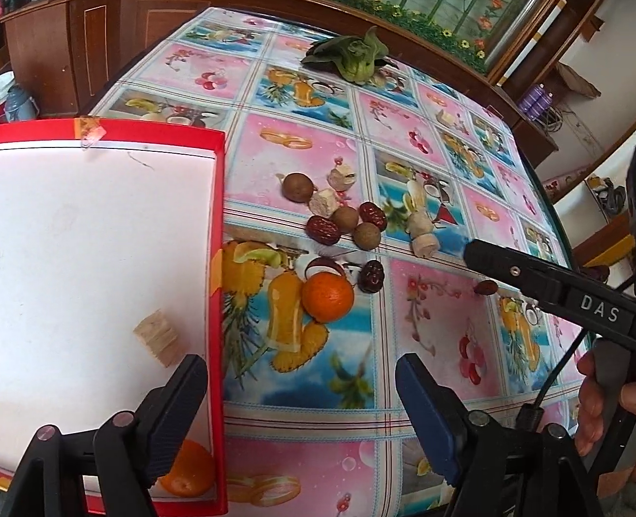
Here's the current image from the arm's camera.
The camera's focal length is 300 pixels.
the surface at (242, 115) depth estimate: 11 inches
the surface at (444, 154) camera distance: 16 inches
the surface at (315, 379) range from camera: 7 inches
